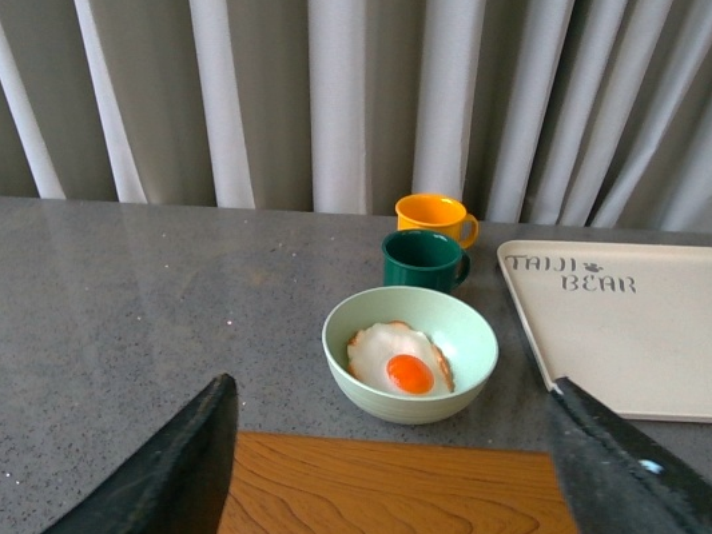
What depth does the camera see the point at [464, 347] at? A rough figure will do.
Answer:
43 cm
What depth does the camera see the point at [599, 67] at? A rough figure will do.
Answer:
57 cm
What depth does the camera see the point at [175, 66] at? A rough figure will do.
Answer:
64 cm
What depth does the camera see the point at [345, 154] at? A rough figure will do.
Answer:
65 cm
